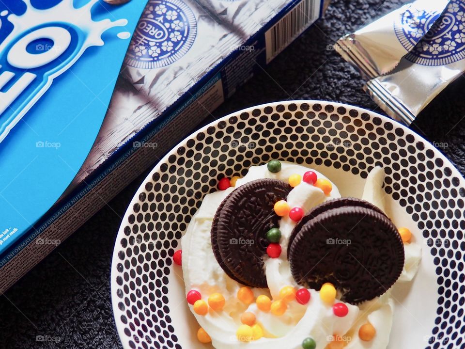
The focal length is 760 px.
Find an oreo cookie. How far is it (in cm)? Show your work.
Position in the image: (348, 252)
Edges: (290, 249), (404, 255)
Size in pixels = sqrt((404 - 290)^2 + (255 - 249)^2) = 114 px
Physical size: about 4.4 cm
Distance from the camera = focal length * physical size / size in pixels = 760 * 4.4 / 114 = 29.3 cm
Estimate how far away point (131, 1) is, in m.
0.351
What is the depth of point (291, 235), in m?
0.302
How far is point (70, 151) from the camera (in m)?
0.332
